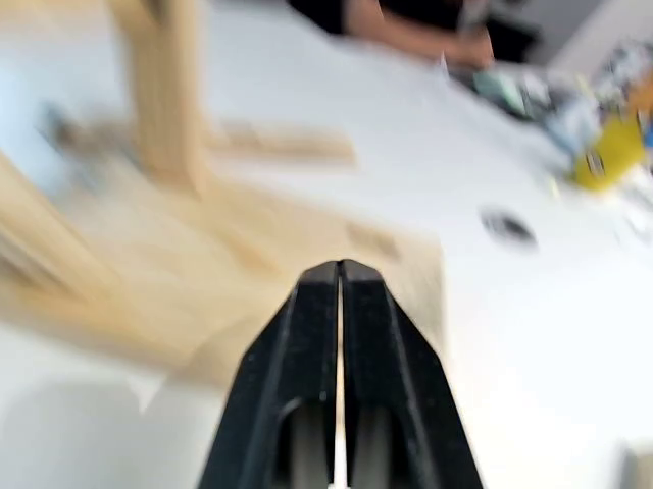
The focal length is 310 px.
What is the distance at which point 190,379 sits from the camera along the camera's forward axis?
0.135 m

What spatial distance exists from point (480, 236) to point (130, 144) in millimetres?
292

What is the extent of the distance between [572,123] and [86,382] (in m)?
0.735

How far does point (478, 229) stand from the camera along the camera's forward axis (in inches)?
11.26

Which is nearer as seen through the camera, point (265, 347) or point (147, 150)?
point (265, 347)

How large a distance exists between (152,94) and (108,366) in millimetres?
147

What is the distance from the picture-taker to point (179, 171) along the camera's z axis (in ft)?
0.681

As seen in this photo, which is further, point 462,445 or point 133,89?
point 133,89

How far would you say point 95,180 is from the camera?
196 millimetres

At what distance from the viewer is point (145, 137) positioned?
0.195 m

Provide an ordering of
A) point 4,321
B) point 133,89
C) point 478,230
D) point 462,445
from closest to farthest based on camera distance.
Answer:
point 462,445 < point 4,321 < point 133,89 < point 478,230

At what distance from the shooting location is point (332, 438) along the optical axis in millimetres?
62

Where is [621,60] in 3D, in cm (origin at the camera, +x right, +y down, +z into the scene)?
(101.7, -69.5, 104.7)

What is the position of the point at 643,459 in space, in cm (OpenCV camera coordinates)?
(17.1, 10.9, 16.2)

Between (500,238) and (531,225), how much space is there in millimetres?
63

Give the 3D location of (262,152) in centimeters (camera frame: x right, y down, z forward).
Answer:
(-5.8, -9.3, 26.8)

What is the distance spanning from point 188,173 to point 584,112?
67.2 centimetres

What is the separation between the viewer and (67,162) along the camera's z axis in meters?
0.201

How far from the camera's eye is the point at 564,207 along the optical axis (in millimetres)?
377

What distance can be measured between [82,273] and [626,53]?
161.5 centimetres

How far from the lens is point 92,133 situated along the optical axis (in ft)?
0.744

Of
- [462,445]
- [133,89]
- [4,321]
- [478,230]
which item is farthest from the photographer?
[478,230]
